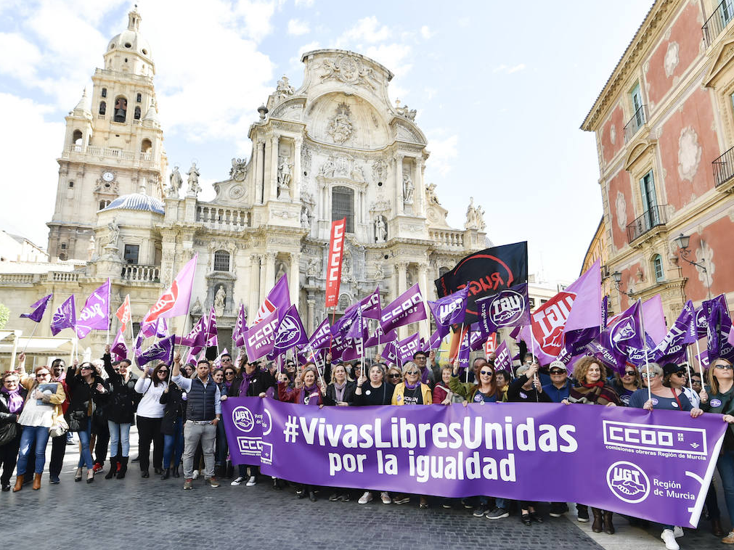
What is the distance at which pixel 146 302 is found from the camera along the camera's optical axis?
88.5 feet

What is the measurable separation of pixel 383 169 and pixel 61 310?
2605 centimetres

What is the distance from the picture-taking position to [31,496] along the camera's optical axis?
6752mm

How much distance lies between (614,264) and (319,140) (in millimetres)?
21640

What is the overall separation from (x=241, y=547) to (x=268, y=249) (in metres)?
24.5

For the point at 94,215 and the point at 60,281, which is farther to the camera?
the point at 94,215

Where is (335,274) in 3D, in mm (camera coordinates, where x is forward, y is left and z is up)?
(11182, 782, -1)

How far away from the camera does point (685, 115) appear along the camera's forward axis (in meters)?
16.3

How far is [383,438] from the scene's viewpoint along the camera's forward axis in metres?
6.31

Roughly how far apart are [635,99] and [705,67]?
4.84m

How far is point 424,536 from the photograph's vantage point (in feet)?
16.6

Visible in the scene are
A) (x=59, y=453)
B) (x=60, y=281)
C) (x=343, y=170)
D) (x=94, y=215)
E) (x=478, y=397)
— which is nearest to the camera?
(x=478, y=397)

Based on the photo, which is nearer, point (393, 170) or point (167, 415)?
point (167, 415)

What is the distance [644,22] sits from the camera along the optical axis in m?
18.6

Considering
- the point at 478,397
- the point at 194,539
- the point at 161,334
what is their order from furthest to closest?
1. the point at 161,334
2. the point at 478,397
3. the point at 194,539

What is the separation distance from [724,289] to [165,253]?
2733 cm

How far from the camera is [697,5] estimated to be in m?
15.9

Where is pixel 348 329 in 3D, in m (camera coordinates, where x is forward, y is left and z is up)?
(11.60, 0.49, -1.42)

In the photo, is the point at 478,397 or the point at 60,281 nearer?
the point at 478,397

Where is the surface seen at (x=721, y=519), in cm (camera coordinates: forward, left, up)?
(548, -445, -308)

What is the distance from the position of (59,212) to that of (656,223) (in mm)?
53264

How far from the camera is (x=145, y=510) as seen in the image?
19.9ft

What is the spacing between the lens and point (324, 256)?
101 feet
